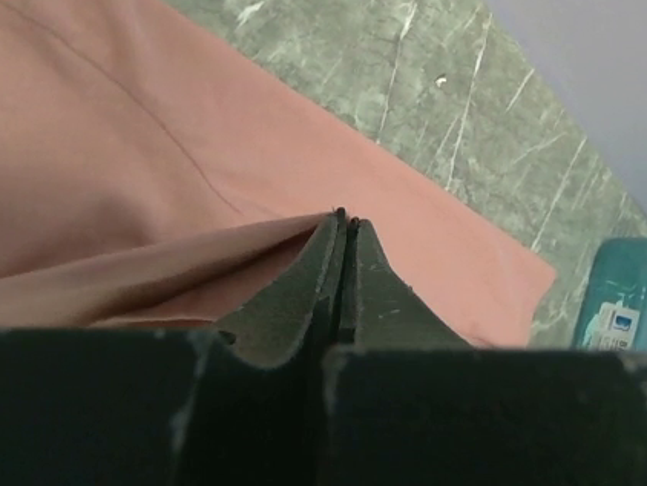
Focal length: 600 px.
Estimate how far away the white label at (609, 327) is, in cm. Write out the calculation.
Real span ≈ 4.7 cm
Opposite edges: (591, 323), (633, 334)
Span in pixels = √((633 − 591)² + (334 − 323)²) = 43 px
Distance from the camera = focal length × real span / span in pixels = 600 × 4.7 / 43 = 65.6 cm
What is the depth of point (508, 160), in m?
0.581
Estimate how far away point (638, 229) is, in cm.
85.8
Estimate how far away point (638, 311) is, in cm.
68.2
